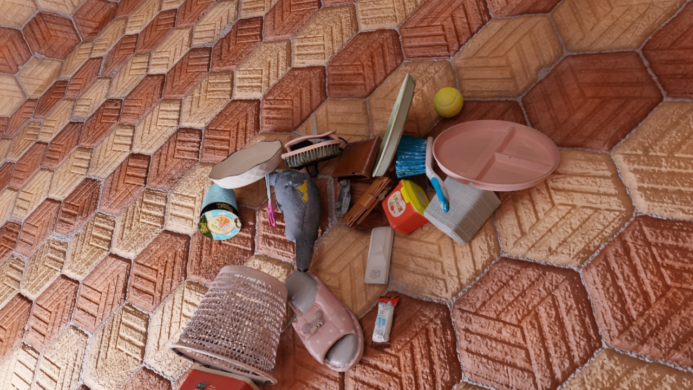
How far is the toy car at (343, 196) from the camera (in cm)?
113.4
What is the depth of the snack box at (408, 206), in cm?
101.5
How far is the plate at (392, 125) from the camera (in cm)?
105.8
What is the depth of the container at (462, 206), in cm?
94.6
